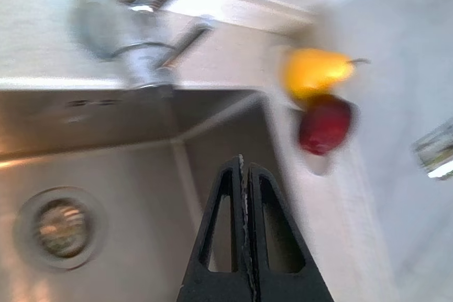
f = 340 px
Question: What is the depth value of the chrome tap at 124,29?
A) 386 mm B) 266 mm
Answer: B)

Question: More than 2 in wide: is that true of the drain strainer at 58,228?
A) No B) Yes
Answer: B)

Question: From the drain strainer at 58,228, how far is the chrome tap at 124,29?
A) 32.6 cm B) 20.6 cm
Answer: A)

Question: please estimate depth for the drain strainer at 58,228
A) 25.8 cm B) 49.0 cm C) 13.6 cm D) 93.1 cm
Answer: B)

